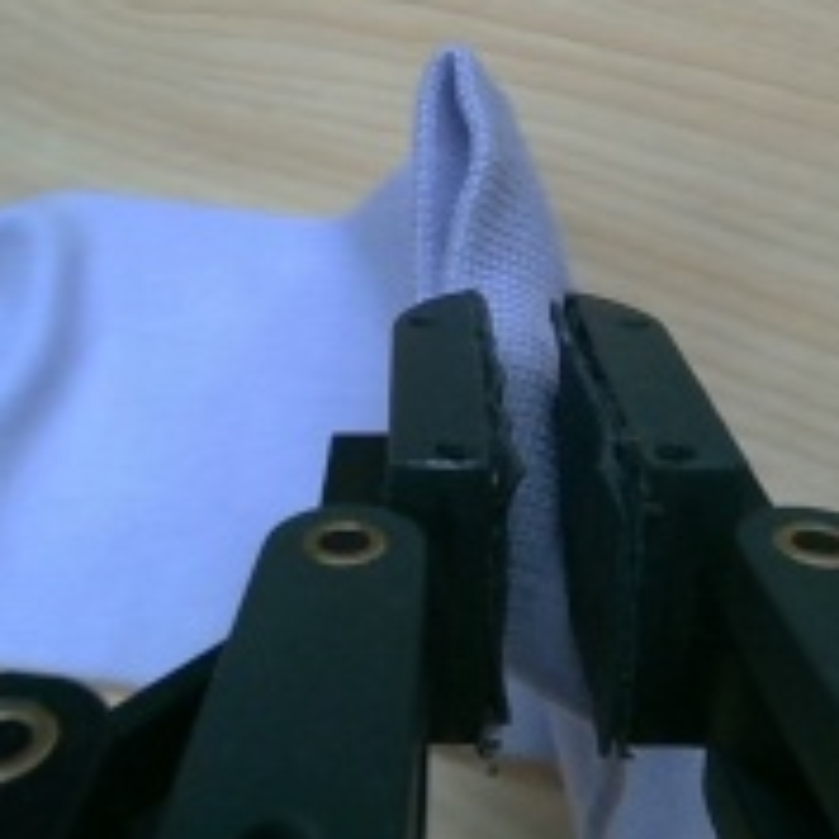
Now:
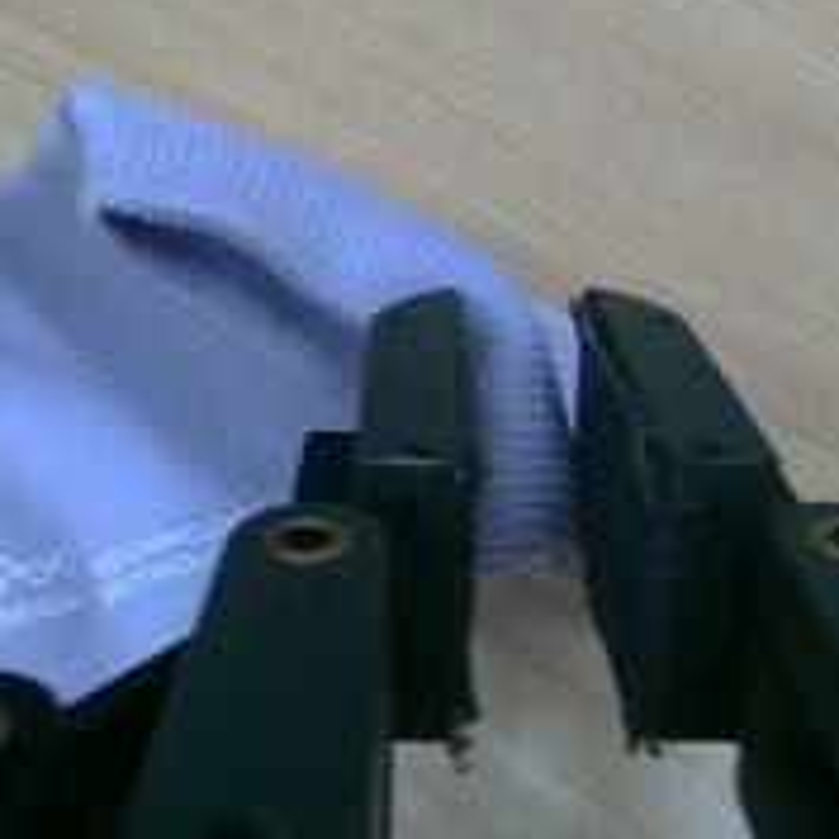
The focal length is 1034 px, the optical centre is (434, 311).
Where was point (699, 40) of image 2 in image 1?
out of view
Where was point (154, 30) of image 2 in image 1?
out of view
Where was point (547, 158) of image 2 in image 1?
out of view
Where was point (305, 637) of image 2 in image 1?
on the gripper
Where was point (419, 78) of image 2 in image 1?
out of view
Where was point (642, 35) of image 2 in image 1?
out of view
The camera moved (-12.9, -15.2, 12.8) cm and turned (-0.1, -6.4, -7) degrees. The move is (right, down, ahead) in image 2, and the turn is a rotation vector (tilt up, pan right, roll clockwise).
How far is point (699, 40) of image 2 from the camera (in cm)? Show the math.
In image 1: out of view, so can't triangulate
Depth by eye ~ 18.6 cm
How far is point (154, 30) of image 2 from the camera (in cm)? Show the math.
In image 1: out of view, so can't triangulate
Depth by eye ~ 20.3 cm
